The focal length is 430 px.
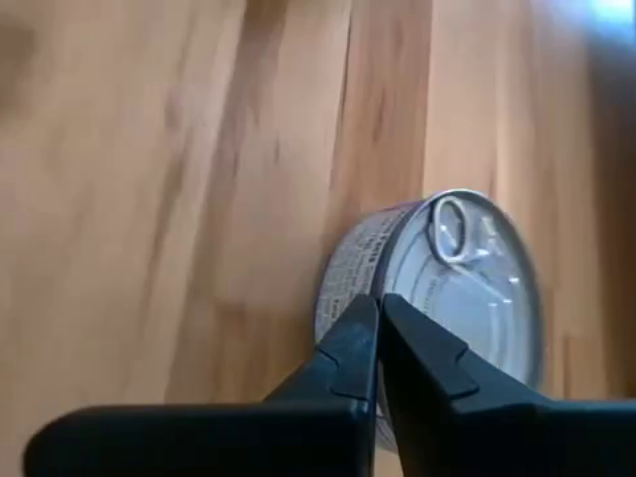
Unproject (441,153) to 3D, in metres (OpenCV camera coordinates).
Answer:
(0.057, -0.039, 0.193)

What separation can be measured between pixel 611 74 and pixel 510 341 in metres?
0.227

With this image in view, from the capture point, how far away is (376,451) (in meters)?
0.151

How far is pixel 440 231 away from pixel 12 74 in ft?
0.448

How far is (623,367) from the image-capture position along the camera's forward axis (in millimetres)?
215

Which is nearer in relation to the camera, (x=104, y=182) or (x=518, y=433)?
(x=518, y=433)

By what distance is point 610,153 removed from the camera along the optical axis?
9.83 inches

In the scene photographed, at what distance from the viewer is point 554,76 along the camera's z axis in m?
0.242

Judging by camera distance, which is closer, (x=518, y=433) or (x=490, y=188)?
(x=518, y=433)

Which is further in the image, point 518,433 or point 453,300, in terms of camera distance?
point 453,300

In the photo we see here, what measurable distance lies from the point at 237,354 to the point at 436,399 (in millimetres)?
92

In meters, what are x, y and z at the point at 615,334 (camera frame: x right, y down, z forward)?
(0.158, 0.051, 0.218)

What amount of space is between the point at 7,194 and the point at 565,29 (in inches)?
11.72

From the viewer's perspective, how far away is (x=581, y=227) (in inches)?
8.81

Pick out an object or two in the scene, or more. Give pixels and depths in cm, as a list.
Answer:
- silver pull-tab tin (460, 286): 13.7 cm

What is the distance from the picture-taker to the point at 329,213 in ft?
0.538

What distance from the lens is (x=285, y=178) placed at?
0.523 feet

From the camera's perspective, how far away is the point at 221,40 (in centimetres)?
16.0
